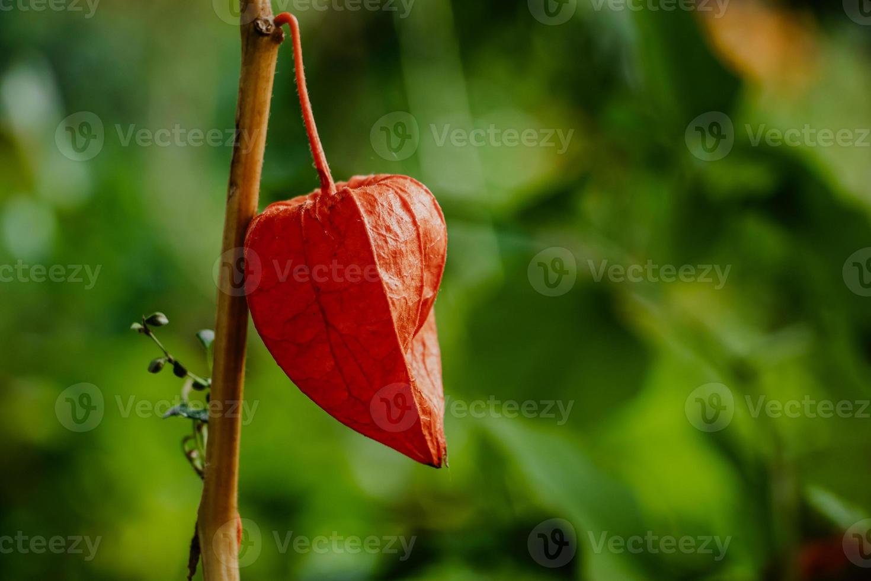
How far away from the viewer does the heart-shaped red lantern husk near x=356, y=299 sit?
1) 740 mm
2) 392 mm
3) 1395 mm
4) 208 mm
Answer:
4) 208 mm
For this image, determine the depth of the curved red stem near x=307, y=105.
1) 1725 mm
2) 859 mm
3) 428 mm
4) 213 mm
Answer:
4) 213 mm
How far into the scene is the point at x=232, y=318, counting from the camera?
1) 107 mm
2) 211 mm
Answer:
2) 211 mm
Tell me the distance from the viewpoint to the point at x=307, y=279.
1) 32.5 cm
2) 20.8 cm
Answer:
2) 20.8 cm
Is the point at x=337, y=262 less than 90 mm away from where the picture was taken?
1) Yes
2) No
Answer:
2) No
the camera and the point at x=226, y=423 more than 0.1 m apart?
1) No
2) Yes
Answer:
2) Yes
